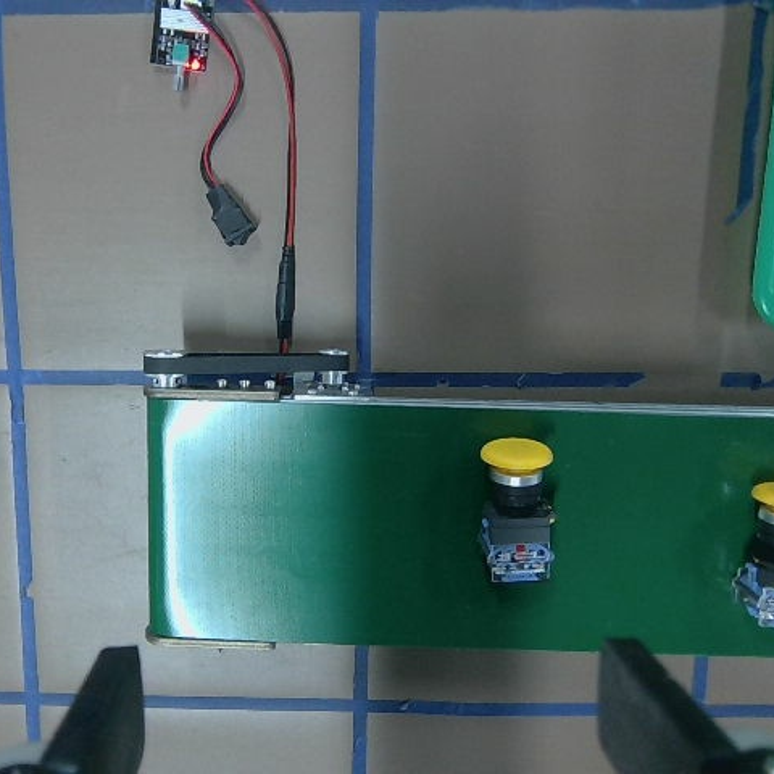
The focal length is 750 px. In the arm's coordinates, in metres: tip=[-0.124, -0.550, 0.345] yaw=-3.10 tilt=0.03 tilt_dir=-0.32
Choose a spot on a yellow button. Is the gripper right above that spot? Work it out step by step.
Yellow button: pixel (511, 455)
Going straight down, the gripper lands at: (342, 438)
Error right in the image ≈ 0.094 m
Error up in the image ≈ -0.009 m
Image right, in the arm's axes = (cos(yaw), sin(yaw)) = (cos(-3.10), sin(-3.10)) = (-0.999, -0.042)
Image up, in the arm's axes = (-sin(yaw), cos(yaw)) = (0.042, -0.999)
Move = error right × image right + error up × image up = 0.094 × (-0.999, -0.042) + (-0.009) × (0.042, -0.999) = (-0.094, 0.005) m
Goal = tip + move = (-0.124, -0.550) + (-0.094, 0.005) = (-0.218, -0.545) m
Distance to move = √((-0.094)² + 0.005²) = 0.094 m
Lined up (within 0.02 m)? 0.094 ≥ 0.02, so no
